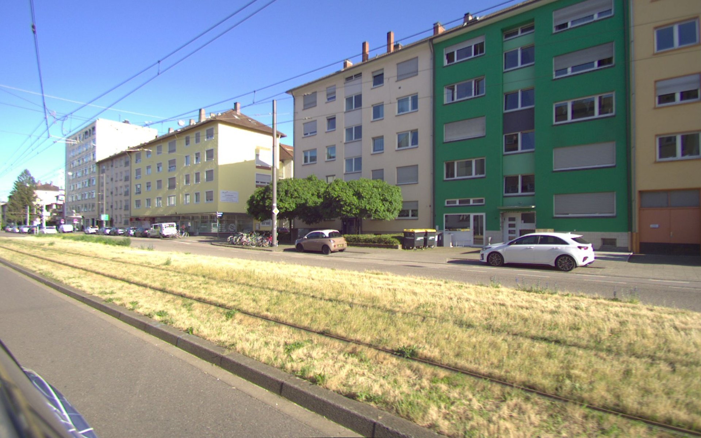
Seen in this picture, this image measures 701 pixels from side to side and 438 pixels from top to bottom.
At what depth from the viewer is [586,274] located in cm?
1281

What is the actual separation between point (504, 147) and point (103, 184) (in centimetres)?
8325

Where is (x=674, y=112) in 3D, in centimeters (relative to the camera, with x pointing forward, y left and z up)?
(1895, -1716, 530)

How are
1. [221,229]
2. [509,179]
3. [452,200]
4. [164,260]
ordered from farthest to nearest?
[221,229]
[452,200]
[509,179]
[164,260]

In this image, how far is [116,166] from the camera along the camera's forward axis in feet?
244

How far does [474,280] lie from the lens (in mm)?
10281

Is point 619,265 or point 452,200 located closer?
point 619,265

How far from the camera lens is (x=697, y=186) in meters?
18.4

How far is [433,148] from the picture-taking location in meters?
27.8

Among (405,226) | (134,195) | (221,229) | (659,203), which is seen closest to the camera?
(659,203)

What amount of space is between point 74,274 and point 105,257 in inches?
219

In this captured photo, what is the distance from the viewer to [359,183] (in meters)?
26.2

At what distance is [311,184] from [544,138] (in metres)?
18.3

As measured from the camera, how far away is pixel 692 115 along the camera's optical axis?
18493 mm

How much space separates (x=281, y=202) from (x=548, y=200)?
62.5ft

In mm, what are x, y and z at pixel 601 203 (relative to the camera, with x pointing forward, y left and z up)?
(20988, -14762, 810)

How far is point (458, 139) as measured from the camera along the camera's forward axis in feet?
87.6

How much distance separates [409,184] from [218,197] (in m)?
29.0

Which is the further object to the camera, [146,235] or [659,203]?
[146,235]

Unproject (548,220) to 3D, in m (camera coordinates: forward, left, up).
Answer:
(22.68, -12.65, -0.14)

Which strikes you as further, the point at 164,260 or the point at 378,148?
the point at 378,148

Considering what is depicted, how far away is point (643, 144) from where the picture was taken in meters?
19.7

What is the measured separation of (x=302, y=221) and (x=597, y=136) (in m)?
25.4
